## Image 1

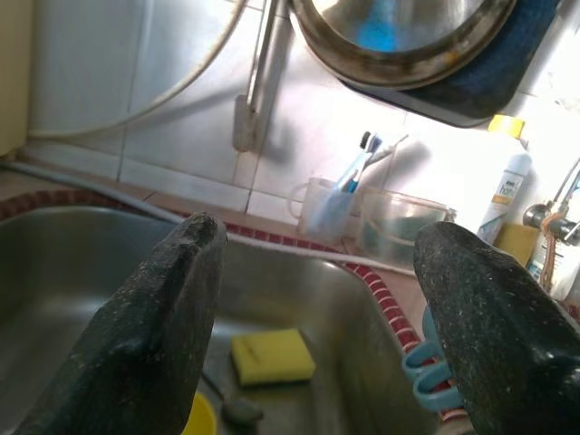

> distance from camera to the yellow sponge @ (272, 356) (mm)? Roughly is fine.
~455 mm
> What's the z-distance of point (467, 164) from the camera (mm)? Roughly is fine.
~488 mm
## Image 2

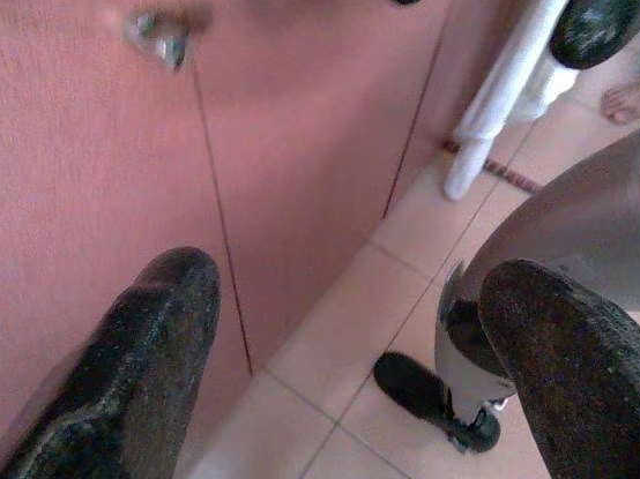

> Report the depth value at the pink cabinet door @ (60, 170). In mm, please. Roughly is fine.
~204 mm
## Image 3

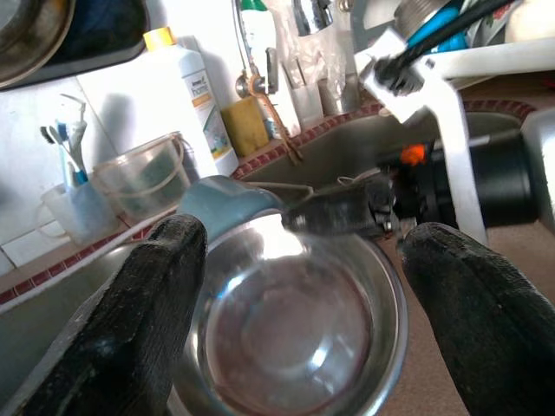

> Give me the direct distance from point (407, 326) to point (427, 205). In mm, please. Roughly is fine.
~60 mm
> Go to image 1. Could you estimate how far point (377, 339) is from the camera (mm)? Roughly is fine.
~374 mm
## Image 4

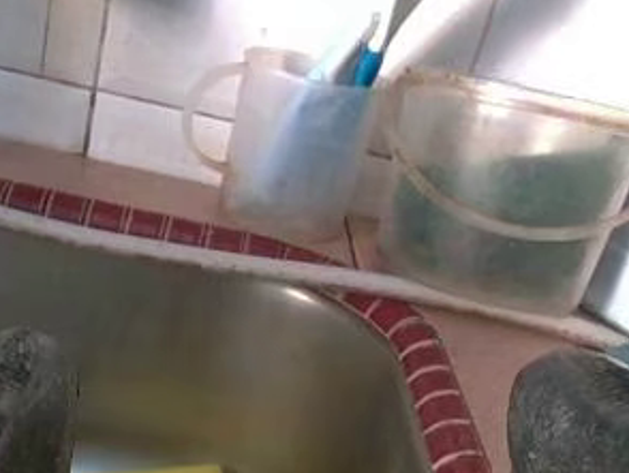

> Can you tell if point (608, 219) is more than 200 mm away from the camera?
yes
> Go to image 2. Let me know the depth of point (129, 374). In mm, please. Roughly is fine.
~62 mm
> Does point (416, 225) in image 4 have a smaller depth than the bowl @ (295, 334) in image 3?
no
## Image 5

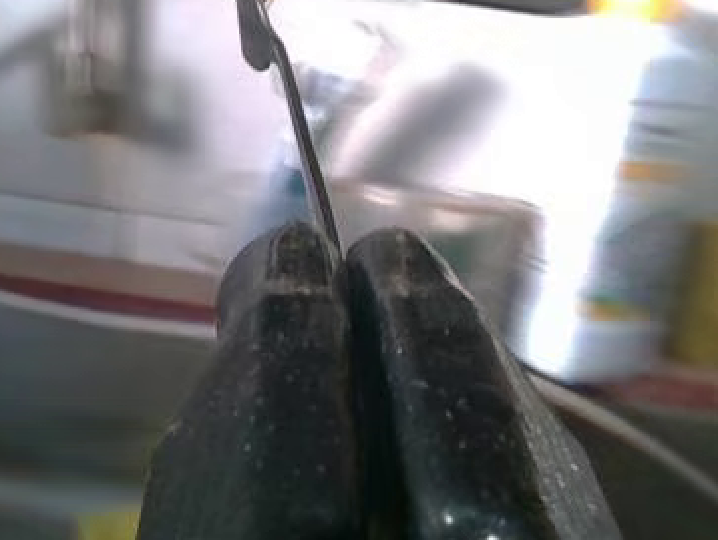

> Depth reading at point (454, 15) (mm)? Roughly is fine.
~516 mm
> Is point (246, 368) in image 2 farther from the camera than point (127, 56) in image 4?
yes
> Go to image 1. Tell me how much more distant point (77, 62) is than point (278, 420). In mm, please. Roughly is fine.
~81 mm
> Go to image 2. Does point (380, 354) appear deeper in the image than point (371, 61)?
yes
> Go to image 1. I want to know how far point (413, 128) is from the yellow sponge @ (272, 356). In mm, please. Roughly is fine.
~373 mm
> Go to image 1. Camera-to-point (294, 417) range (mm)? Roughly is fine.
~411 mm
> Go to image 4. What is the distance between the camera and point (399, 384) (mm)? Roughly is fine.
~353 mm
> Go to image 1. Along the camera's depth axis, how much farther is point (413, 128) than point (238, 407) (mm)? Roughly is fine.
~136 mm
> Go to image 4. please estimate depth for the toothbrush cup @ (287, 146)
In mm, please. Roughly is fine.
~416 mm
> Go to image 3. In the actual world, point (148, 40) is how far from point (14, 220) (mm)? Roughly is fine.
~308 mm
